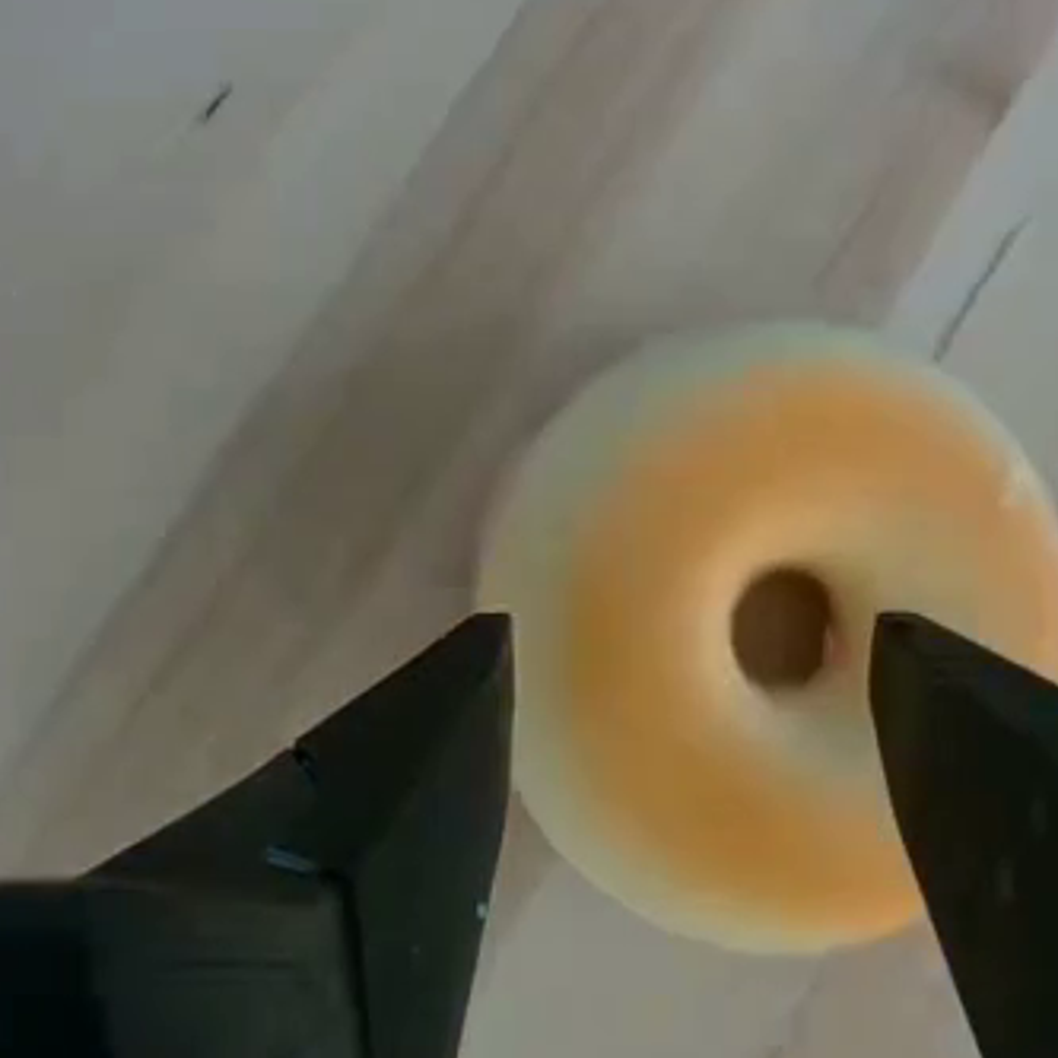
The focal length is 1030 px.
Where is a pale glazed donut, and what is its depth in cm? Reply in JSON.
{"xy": [767, 449], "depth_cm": 13.0}
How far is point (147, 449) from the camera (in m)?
0.141
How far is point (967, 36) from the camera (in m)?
0.174
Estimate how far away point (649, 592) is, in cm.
12.6
